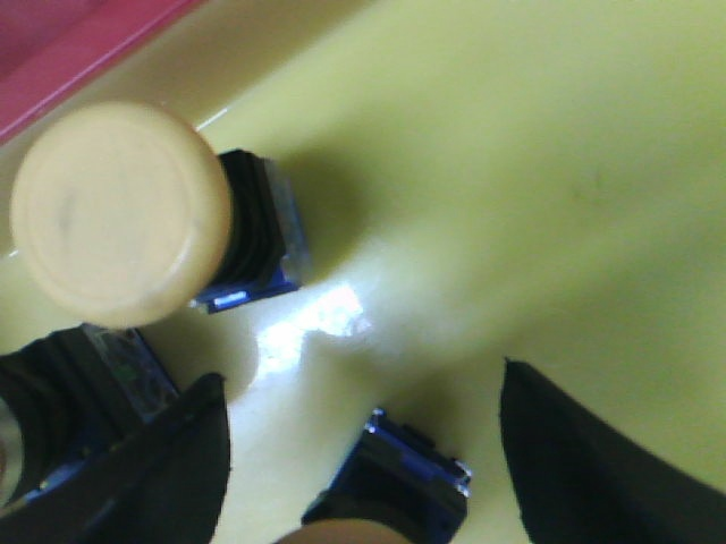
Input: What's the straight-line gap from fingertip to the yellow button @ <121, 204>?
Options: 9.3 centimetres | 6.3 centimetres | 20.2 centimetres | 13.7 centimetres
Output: 6.3 centimetres
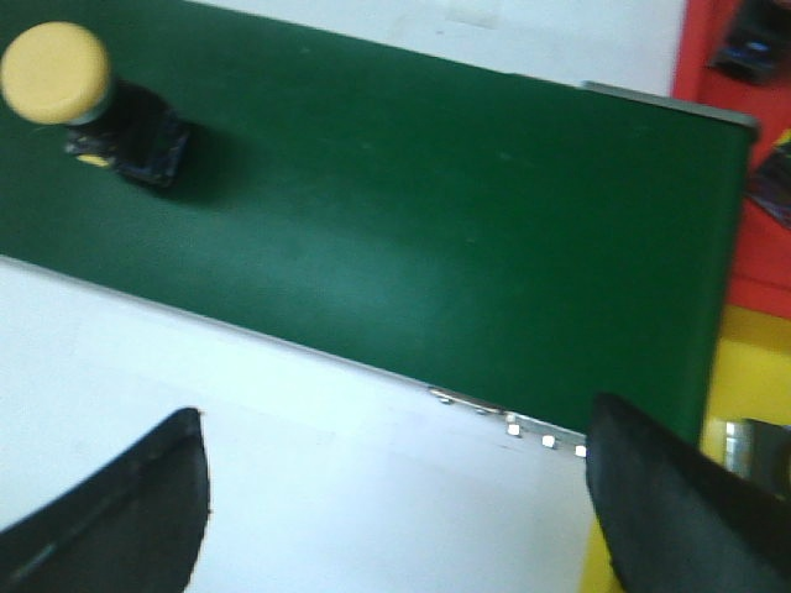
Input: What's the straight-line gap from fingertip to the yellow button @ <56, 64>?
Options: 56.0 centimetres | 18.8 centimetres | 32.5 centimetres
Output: 18.8 centimetres
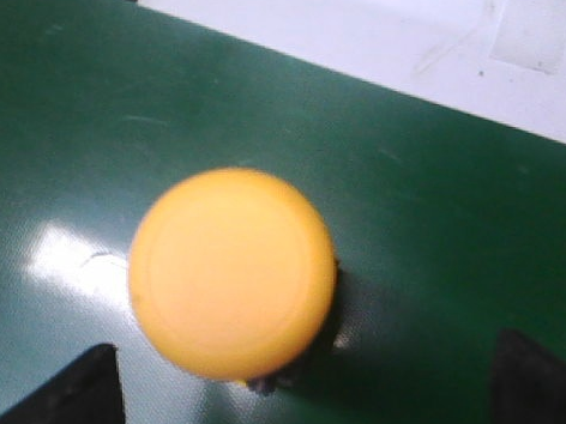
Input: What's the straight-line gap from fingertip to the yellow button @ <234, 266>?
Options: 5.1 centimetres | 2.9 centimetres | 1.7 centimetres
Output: 2.9 centimetres
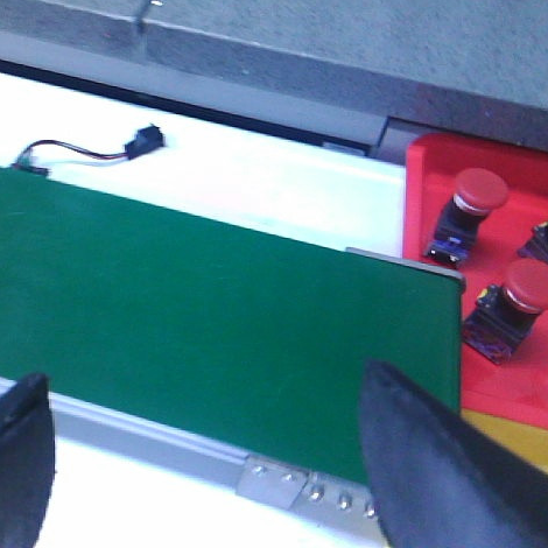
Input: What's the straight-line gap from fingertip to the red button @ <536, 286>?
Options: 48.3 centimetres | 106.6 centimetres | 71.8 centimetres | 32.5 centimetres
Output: 32.5 centimetres
